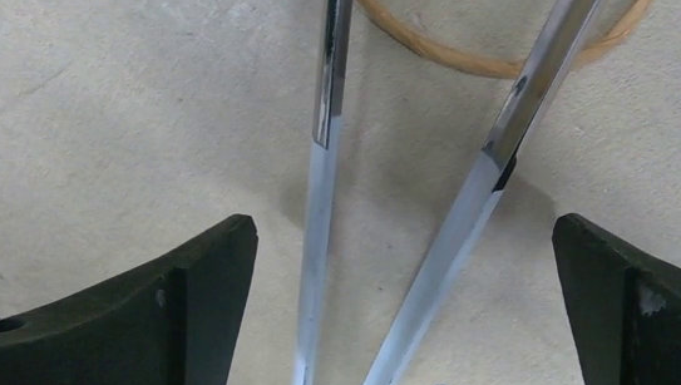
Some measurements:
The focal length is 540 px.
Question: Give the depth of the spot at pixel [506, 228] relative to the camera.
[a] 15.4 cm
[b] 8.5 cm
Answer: [a] 15.4 cm

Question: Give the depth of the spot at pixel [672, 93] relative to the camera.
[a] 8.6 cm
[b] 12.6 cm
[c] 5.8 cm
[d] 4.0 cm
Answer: [b] 12.6 cm

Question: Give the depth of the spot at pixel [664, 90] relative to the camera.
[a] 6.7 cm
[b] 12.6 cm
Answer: [b] 12.6 cm

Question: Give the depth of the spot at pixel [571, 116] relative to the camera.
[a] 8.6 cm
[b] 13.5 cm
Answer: [b] 13.5 cm

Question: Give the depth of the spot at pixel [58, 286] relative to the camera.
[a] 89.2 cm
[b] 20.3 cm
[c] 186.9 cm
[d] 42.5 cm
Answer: [b] 20.3 cm

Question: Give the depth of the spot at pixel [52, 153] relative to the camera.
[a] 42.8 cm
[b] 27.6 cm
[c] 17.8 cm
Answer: [c] 17.8 cm

